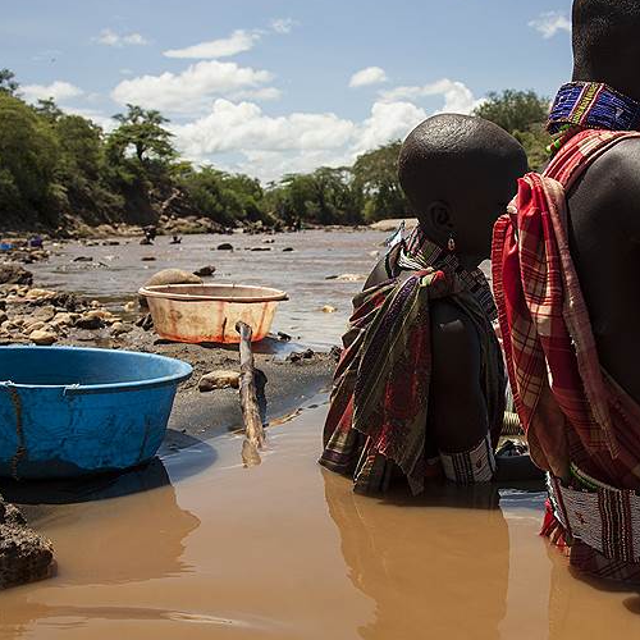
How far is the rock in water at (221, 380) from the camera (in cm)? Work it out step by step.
Edge pixels: (198, 382), (240, 377)
True span: about 24.0 cm
Span in pixels = sqrt((240 - 198)^2 + (382 - 377)^2) = 42 px
Focal length: about 880 px
Depth = focal length * true span / span in pixels = 880 * 24.0 / 42 = 502.9 cm
